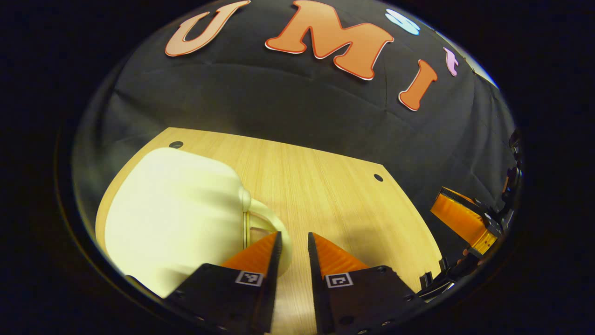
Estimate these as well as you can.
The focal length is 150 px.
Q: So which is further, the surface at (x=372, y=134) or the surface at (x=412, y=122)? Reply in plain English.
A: I think the surface at (x=372, y=134).
